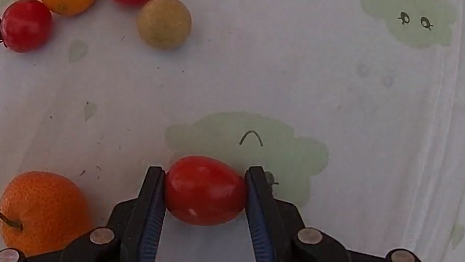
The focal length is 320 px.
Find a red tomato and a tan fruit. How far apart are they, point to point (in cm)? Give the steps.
Red tomato: at (204, 191), depth: about 10.4 cm
Tan fruit: at (164, 20), depth: about 12.6 cm
Difference across the image: about 6.5 cm
Depth difference = 12.6 - 10.4 = 2.2 cm
Distance = sqrt(difference across the image^2 + depth difference^2) = sqrt(6.5^2 + 2.2^2) = 6.9 cm
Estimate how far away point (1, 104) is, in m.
0.140
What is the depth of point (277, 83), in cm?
13.4
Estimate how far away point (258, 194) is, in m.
0.099
